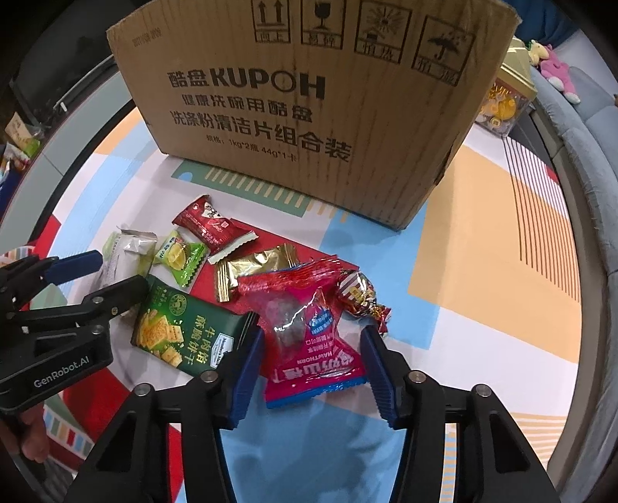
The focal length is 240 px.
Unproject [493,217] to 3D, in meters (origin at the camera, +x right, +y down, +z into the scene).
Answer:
(0.165, -0.044, 0.168)

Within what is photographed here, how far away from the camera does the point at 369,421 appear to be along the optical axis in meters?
0.117

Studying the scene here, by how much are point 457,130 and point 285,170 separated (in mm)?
107

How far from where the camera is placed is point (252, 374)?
0.302 feet

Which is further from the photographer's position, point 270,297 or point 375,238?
point 375,238

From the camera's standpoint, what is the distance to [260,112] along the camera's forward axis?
10.5 cm

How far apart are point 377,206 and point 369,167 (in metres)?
0.032

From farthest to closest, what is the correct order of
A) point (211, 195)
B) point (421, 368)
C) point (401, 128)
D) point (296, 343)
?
point (211, 195), point (421, 368), point (296, 343), point (401, 128)

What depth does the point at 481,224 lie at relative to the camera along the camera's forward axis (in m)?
0.164

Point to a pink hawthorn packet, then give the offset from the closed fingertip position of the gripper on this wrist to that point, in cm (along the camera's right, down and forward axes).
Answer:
(309, 336), offset (-0.2, -0.4, -2.2)

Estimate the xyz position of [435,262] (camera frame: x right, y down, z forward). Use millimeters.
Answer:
(87, -3, 152)

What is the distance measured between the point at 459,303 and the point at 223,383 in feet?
0.496

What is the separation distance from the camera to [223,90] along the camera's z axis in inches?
3.77

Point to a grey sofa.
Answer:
(579,154)

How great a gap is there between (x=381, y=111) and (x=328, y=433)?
0.546ft

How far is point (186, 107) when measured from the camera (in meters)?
0.114

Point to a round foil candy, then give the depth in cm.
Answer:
(356,293), 12.7 cm

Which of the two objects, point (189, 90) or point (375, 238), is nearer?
point (189, 90)

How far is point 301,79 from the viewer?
0.079 m

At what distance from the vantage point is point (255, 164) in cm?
15.2

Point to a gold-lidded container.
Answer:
(506,100)
